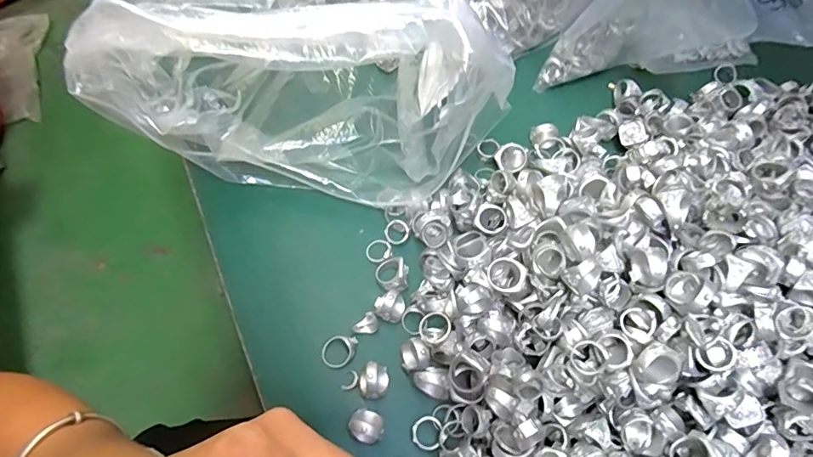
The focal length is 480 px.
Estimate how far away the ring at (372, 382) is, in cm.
34.8
